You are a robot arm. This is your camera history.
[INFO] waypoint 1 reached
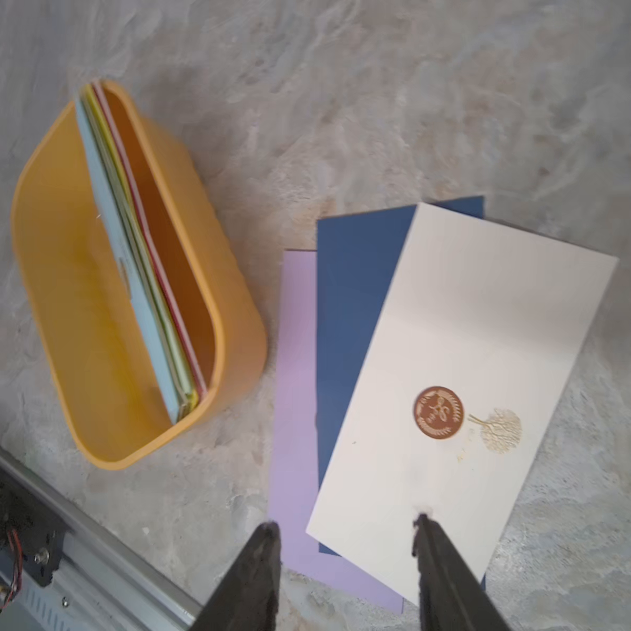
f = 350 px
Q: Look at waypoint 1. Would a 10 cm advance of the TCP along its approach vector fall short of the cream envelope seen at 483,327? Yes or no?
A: Yes.
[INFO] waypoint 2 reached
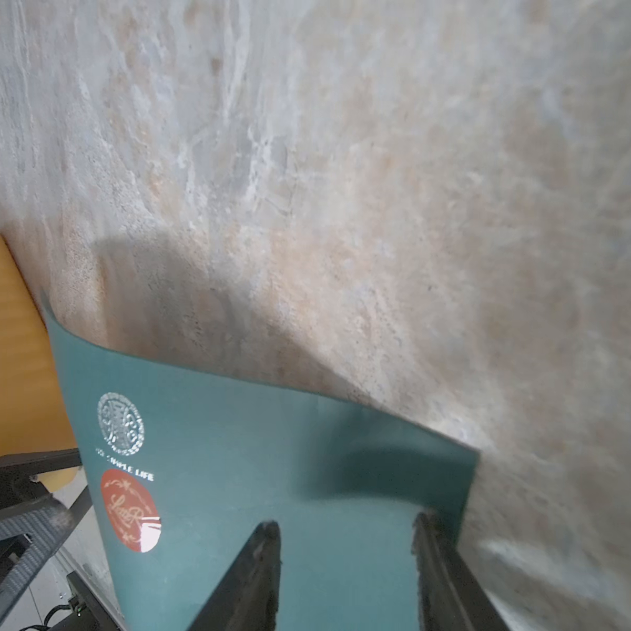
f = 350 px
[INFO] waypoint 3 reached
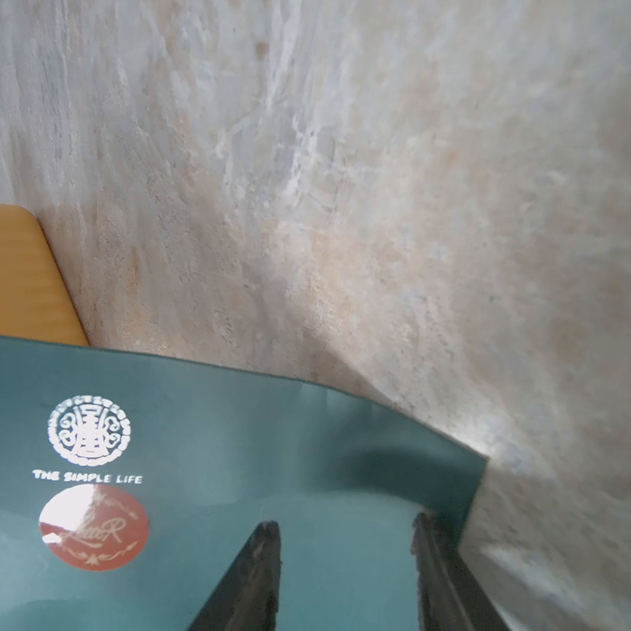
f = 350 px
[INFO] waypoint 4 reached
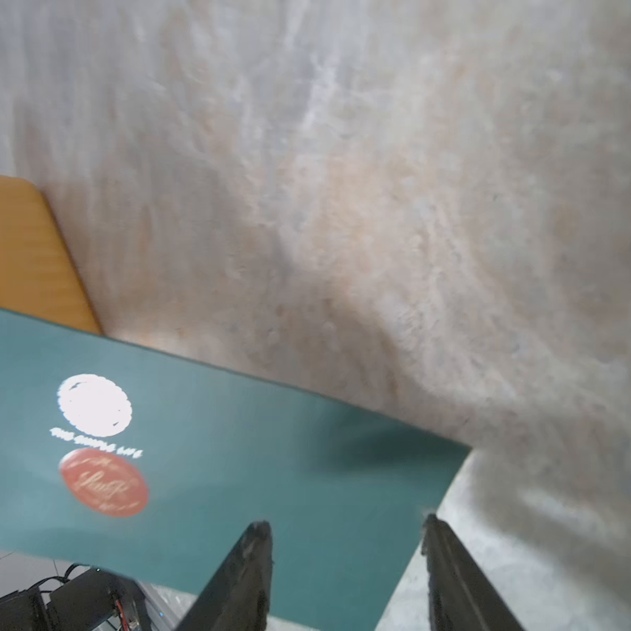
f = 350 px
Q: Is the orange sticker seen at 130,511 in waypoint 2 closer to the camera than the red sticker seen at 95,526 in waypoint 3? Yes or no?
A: No.
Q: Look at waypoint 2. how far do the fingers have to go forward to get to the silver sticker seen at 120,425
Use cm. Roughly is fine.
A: 5 cm.
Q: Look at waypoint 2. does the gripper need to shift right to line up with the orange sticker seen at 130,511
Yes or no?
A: No.
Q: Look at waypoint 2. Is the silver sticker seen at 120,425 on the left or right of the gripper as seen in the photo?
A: Left.
